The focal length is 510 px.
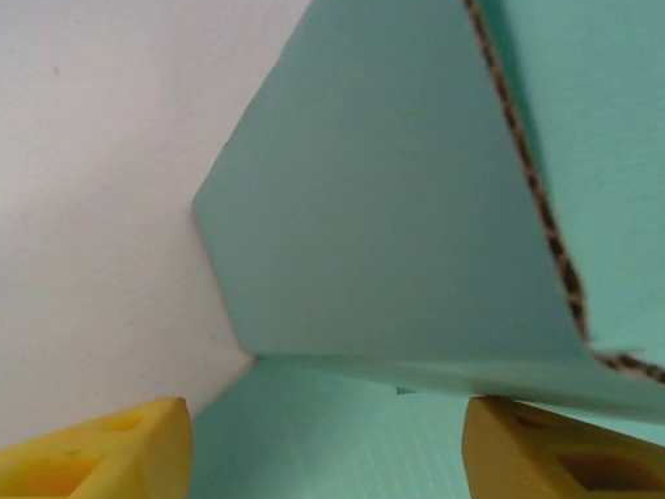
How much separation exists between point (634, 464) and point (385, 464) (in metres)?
0.071

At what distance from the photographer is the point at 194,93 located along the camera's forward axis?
5.30 inches

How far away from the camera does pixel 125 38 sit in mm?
131

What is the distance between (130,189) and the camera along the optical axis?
12.2 cm

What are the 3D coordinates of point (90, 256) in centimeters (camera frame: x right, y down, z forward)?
(-5.5, 0.1, 11.6)

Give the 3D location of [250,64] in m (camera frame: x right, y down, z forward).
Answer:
(-0.023, -0.052, 0.143)

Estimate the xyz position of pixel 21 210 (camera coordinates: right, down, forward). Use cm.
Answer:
(-7.0, -0.9, 11.2)

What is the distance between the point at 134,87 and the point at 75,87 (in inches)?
0.55

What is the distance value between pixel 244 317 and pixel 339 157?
0.061 m

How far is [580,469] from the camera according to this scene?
0.239ft

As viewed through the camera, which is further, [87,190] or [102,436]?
[87,190]

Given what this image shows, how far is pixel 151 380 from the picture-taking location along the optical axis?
0.376 feet

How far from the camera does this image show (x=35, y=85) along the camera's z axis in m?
0.120

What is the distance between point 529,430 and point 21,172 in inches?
4.56

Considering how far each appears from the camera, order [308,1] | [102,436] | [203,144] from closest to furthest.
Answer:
[102,436]
[203,144]
[308,1]

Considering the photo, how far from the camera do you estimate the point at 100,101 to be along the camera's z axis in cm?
12.5

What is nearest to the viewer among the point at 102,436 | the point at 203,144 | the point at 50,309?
the point at 102,436

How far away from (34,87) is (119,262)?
4.8 cm

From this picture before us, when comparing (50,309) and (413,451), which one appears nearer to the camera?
(50,309)

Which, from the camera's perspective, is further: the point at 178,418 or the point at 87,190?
the point at 87,190

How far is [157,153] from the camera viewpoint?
12.7cm

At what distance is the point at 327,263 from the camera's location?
0.076 metres

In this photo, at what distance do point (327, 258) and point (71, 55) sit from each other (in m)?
0.095
